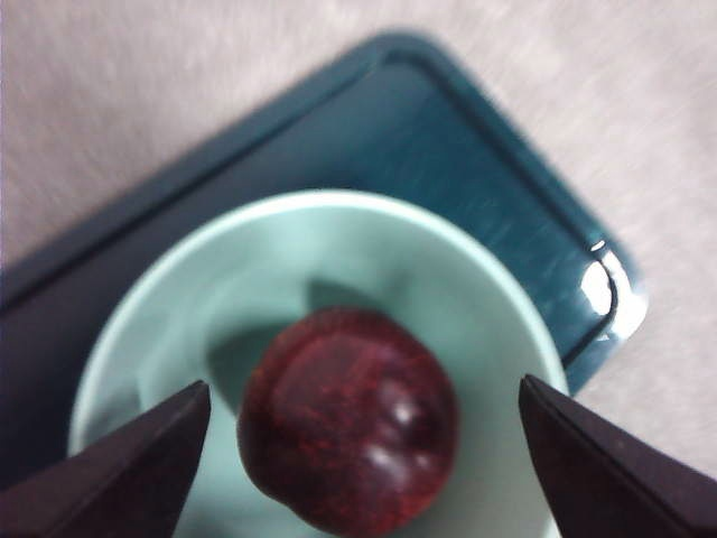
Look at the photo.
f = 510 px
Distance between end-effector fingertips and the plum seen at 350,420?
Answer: 0.4 in
